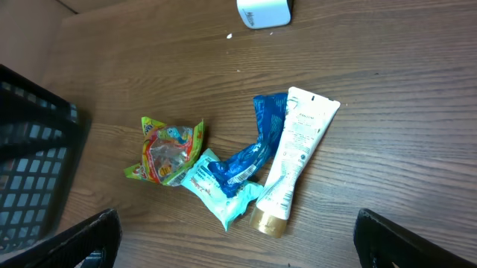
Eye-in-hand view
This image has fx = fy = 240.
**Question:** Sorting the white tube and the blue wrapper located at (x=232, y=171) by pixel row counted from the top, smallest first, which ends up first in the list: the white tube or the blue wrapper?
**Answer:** the white tube

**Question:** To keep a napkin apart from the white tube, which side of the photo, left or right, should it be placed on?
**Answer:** left

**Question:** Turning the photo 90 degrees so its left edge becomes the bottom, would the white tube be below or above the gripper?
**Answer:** above

